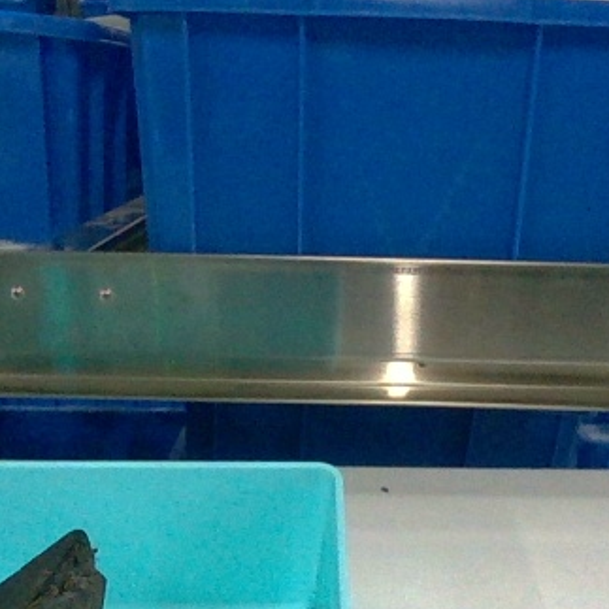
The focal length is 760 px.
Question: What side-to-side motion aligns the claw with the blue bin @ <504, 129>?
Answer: Roughly 3.0 inches to the right for the blue bin @ <504, 129>.

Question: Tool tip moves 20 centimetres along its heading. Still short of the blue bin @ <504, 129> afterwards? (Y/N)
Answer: Y

